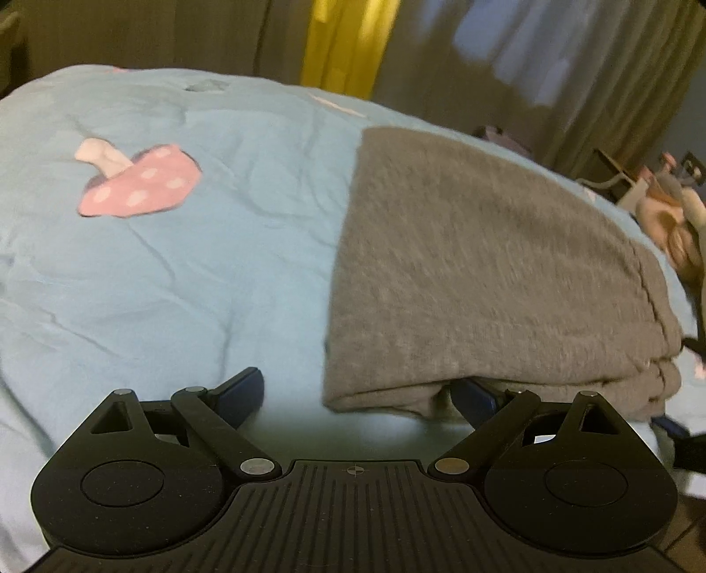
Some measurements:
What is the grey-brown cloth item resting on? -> It is resting on a light blue sheet with a mushroom design.
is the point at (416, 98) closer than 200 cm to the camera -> Yep.
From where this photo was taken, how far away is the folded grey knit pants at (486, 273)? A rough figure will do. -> Roughly 21 cm.
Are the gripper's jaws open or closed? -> The gripper's jaws are open.
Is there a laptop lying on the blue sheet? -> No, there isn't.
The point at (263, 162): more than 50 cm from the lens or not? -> Nope.
